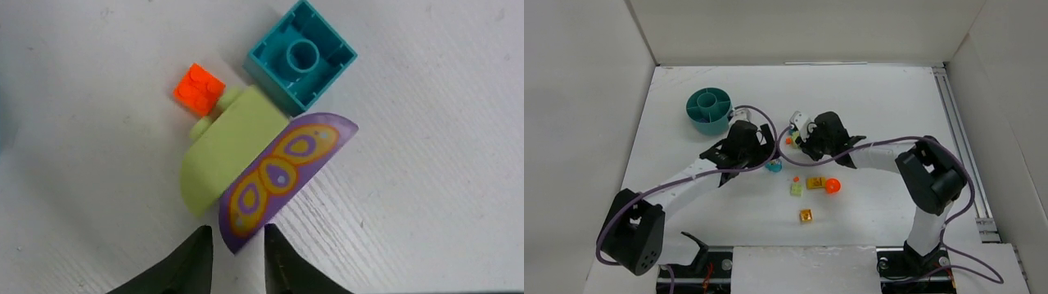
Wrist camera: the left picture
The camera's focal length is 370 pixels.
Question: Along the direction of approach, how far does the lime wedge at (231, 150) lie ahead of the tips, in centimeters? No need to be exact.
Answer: 1 cm

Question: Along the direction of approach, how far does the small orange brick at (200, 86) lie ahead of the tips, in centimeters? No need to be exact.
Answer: 4 cm

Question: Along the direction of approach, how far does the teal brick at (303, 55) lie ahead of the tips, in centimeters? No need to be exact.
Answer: 6 cm

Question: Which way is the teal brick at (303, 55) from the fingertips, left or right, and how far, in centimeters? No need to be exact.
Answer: Right 3 cm

